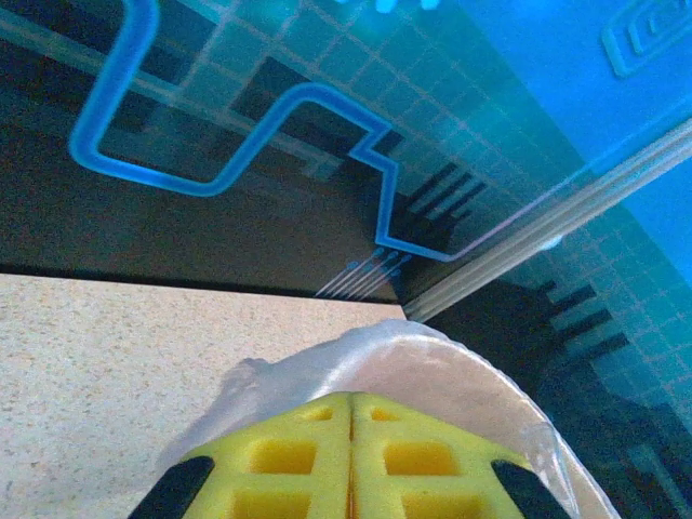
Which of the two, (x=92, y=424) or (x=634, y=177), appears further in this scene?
(x=634, y=177)

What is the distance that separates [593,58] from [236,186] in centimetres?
37.9

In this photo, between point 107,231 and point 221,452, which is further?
point 107,231

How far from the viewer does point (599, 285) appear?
667mm

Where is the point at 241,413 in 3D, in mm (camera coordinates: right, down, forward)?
(-33, 50, 135)

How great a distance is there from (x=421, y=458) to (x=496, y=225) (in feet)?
2.181

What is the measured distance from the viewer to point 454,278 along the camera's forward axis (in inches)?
31.48

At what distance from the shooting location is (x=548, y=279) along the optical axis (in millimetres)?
717

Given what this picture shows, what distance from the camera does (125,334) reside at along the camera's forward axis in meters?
0.415

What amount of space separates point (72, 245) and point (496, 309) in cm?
66.3

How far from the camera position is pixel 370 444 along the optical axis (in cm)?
6.7

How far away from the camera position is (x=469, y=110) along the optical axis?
0.423 m

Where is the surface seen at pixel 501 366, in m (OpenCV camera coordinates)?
(0.279, 0.192, 0.754)

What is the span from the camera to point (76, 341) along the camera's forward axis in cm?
38.0

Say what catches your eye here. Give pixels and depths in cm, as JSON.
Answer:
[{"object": "blue patterned wall", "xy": [487, 87], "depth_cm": 40.4}, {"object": "bin", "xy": [438, 357], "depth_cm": 21.8}]

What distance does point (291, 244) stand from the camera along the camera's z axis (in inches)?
20.29

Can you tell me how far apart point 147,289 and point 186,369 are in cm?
9.9

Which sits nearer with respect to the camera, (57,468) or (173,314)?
(57,468)
